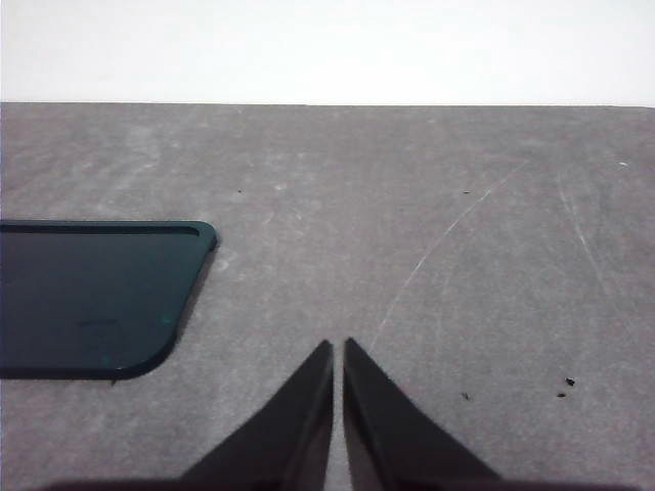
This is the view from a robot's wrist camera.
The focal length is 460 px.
[request] Tell me the distance from the viewpoint to the spot at (596, 383). I need it in inches.
[reply] 10.3 inches.
[request] Work out whether the spot at (6, 216) or the spot at (629, 355) is the more distant one.
[reply] The spot at (6, 216).
[request] Tell me if the spot at (310, 101) is beyond 10 inches from the camera. Yes or no?
[reply] Yes.
